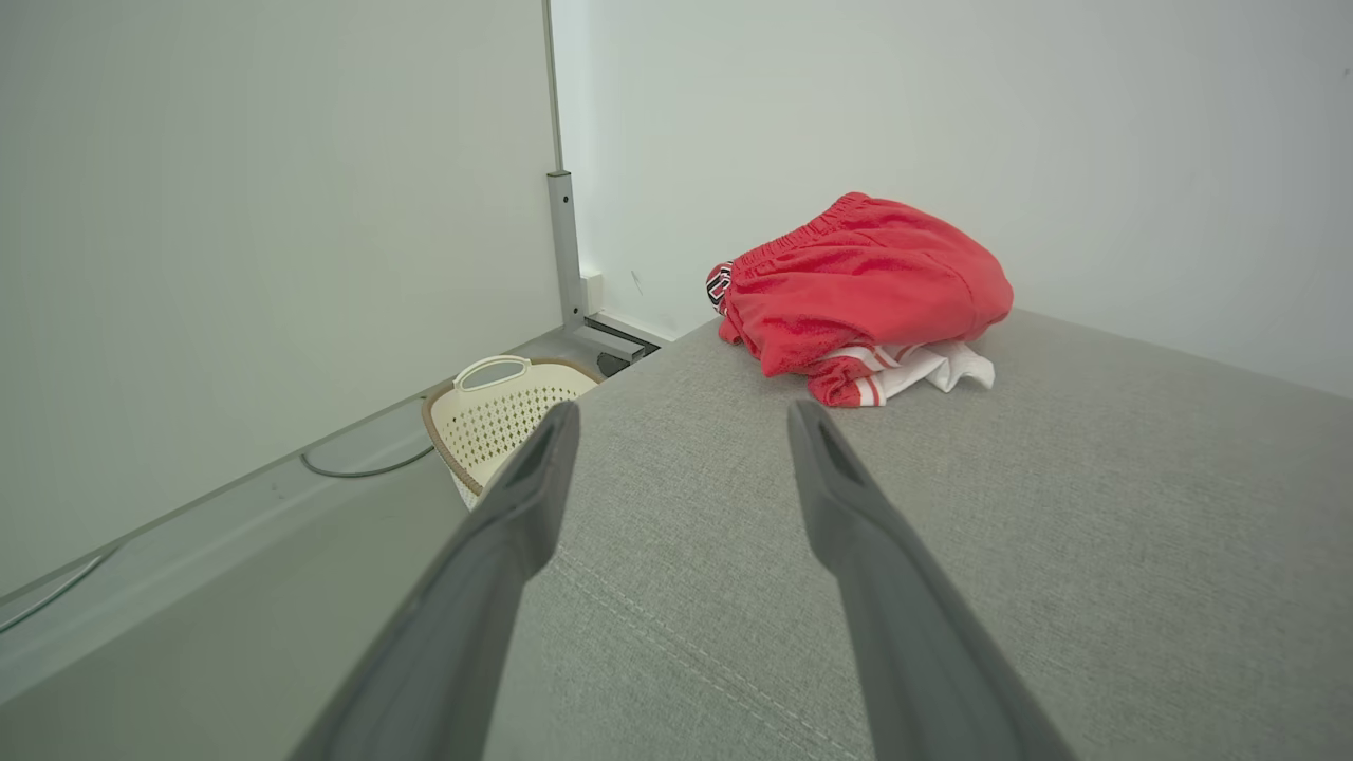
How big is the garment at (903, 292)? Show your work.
Real size ≈ 21.0 cm
Edges: (721, 325), (1004, 274)
Apparent size = √((1004 - 721)² + (325 - 274)²) = 288 px
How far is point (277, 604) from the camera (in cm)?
55.2
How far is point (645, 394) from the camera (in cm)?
38.0
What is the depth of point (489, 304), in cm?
87.2
